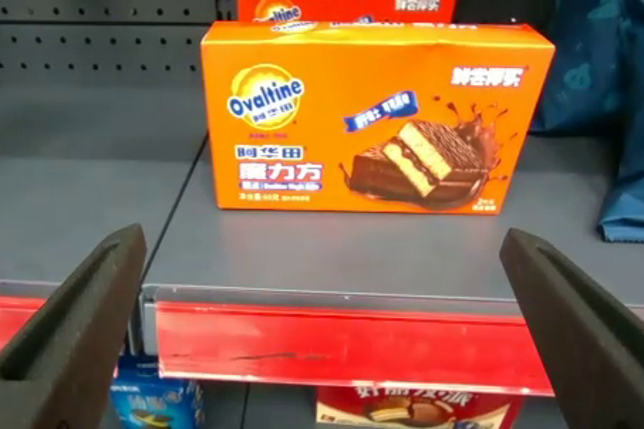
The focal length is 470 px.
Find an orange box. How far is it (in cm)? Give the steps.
Location: (370, 114)
Opposite edges: (208, 114), (529, 120)
Size in pixels = √((529 − 208)² + (120 − 114)²) = 321 px
True size ≈ 18.2 cm
Distance from the camera = focal length × true size / size in pixels = 470 × 18.2 / 321 = 26.6 cm
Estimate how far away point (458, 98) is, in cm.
25.7
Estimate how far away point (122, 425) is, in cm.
60.0
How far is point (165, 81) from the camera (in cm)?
45.9
